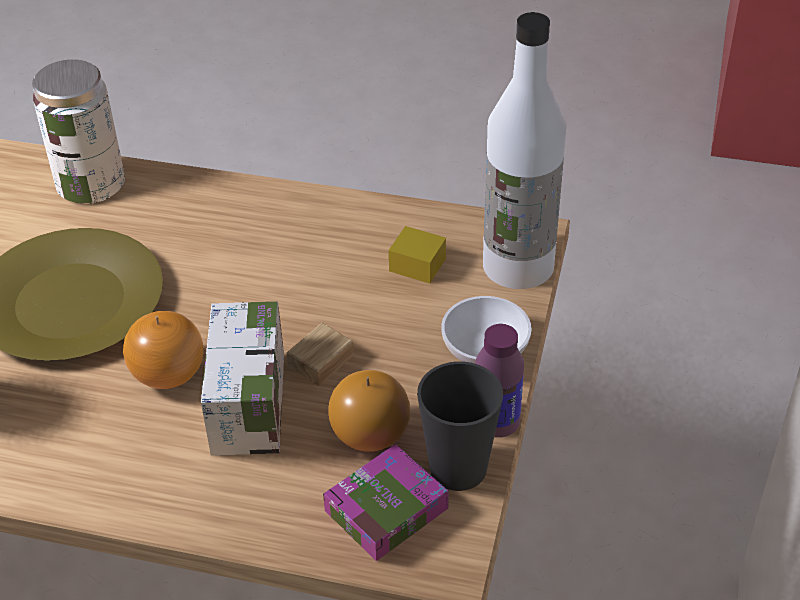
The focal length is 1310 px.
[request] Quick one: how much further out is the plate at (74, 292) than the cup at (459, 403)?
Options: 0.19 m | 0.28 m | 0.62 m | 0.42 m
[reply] 0.19 m
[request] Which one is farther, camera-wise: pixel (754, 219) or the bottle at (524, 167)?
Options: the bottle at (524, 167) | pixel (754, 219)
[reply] pixel (754, 219)
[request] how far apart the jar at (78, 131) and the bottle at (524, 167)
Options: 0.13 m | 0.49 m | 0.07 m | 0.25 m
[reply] 0.49 m
